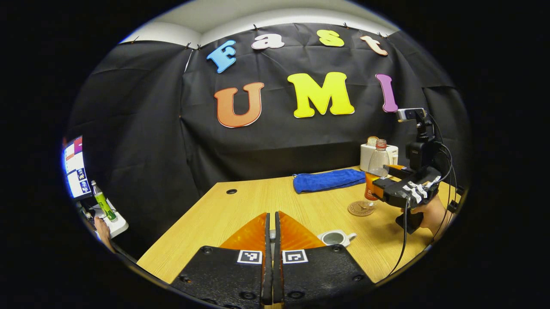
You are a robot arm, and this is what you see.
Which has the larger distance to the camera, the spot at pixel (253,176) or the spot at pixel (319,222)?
the spot at pixel (253,176)
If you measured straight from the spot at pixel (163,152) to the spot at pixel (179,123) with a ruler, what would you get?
24.6 centimetres
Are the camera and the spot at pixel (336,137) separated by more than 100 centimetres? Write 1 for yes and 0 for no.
0
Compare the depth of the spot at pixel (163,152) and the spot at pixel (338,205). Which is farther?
the spot at pixel (163,152)
